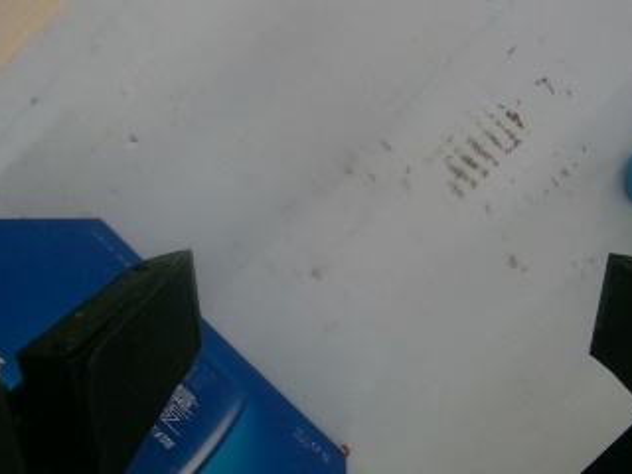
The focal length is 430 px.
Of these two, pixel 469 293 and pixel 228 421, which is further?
pixel 469 293

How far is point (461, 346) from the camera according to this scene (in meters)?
0.308

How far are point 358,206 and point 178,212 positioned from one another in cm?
12.5

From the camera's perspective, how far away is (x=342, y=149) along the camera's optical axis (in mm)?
300

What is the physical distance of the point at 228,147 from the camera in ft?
0.992

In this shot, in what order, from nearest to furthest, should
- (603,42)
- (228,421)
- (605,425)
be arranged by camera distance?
(228,421), (603,42), (605,425)

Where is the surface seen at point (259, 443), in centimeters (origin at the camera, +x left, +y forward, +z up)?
(3.1, 24.3, -11.6)

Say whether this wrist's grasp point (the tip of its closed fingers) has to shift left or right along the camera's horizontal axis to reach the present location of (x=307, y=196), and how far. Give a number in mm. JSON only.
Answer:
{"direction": "left", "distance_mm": 25}

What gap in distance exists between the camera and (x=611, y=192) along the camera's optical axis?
11.73 inches

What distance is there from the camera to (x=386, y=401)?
313 mm

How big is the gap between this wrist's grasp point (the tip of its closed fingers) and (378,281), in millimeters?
197

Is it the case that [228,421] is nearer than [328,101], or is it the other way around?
[228,421]

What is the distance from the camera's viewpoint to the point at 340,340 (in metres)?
0.310

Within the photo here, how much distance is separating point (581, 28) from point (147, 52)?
30.5 centimetres

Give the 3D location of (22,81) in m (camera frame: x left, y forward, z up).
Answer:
(0.196, 0.304, 0.104)

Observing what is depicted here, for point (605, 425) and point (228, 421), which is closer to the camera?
point (228, 421)

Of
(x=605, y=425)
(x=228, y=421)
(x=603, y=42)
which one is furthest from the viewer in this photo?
(x=605, y=425)

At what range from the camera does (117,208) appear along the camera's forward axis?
30.8cm

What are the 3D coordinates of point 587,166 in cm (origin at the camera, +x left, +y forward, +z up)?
(-19.9, 29.7, 5.1)

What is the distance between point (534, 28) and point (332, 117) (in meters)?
0.157

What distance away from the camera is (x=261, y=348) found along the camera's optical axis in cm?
31.2

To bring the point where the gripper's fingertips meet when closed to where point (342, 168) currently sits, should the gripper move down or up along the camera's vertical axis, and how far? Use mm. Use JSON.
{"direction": "up", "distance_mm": 55}

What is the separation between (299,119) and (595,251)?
0.780 feet

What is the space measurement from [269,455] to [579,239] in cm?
25.8

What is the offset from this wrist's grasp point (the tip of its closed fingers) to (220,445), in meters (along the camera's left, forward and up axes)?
(0.066, 0.104, -0.096)

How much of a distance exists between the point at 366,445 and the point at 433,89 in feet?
0.864

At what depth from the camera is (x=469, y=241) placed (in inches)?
11.91
